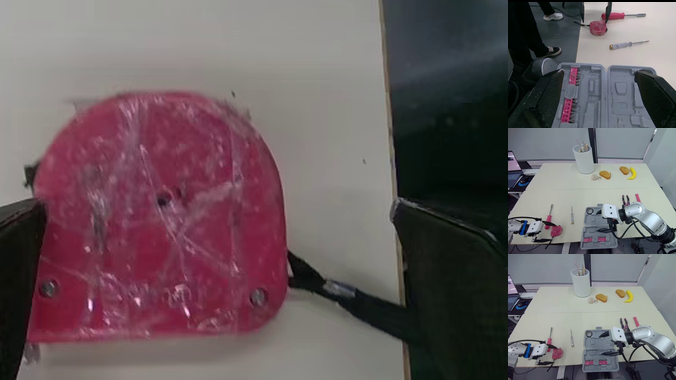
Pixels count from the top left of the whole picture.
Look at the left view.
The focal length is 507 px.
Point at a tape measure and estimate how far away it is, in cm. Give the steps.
Pixel: (157, 216)
Edges: (147, 92), (159, 337)
Size in pixels = √((159 - 147)² + (337 - 92)²) = 245 px
Real size ≈ 4.9 cm
Distance from the camera = focal length · real size / size in pixels = 507 · 4.9 / 245 = 10.1 cm
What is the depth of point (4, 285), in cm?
7.7
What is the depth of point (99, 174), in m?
0.102
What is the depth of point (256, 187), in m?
0.101
